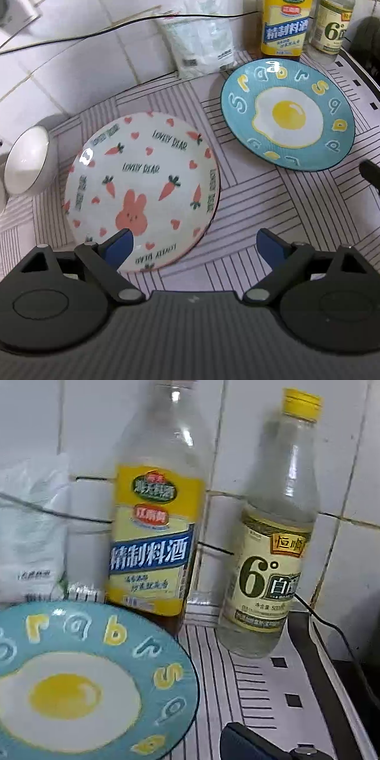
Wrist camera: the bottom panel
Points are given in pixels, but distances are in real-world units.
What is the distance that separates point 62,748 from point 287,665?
23.5 centimetres

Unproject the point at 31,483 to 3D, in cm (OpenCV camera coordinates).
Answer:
(-14.3, -8.3, 35.8)

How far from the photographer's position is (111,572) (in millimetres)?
366

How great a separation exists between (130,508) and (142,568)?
5.3 cm

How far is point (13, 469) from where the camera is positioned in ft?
1.17

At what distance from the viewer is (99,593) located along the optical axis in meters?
0.44

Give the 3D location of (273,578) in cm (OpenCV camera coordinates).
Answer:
(7.2, 0.6, 35.4)

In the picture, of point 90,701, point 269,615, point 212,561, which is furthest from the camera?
point 212,561

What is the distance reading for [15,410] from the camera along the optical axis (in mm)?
353

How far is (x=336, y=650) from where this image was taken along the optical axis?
1.657 ft

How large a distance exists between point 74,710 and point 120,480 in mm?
186

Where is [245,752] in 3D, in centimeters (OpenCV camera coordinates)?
(1.8, 5.1, 10.9)

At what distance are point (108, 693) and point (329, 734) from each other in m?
0.19

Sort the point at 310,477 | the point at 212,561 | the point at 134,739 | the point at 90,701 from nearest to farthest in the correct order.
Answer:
the point at 134,739
the point at 90,701
the point at 310,477
the point at 212,561

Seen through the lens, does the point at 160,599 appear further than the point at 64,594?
No

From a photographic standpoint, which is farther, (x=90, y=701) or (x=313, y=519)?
(x=313, y=519)

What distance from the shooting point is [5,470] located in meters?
0.36

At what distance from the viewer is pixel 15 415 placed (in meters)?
0.35

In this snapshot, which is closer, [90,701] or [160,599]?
[90,701]

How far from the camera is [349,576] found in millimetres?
469

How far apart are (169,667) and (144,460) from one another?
16.7 cm

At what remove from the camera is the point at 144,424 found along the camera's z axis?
1.127 feet

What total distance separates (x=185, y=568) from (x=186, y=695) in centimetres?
11.1
